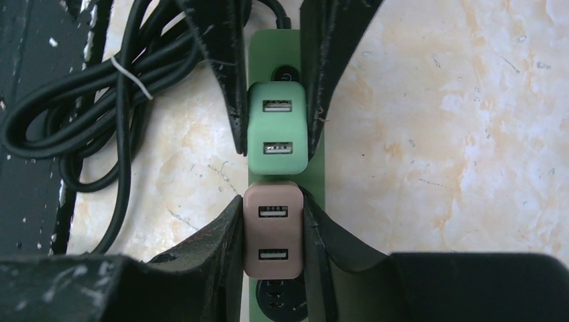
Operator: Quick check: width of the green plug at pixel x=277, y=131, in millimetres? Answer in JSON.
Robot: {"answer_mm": 25}
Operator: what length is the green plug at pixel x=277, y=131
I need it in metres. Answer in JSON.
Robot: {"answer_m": 0.039}
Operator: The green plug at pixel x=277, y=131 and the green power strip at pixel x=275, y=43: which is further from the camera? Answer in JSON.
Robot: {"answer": "green power strip"}
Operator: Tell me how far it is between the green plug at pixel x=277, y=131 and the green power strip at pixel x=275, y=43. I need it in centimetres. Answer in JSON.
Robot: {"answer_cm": 7.7}
